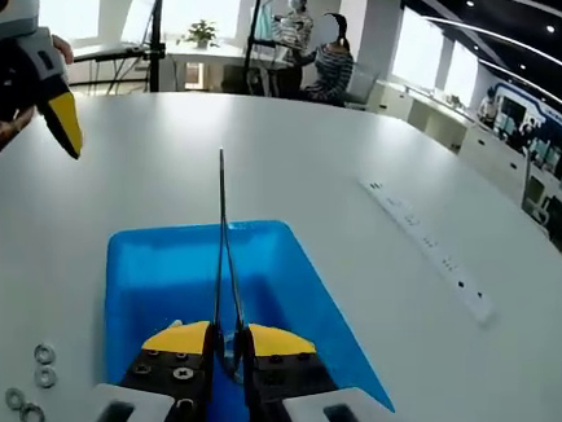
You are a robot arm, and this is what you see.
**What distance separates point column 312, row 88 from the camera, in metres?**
1.987 metres

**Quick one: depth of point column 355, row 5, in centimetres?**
316.2 centimetres

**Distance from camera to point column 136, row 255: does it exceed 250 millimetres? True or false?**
False

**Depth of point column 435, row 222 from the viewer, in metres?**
0.369 metres

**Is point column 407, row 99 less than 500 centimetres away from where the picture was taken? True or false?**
True

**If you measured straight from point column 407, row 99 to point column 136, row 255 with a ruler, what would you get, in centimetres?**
319.6 centimetres

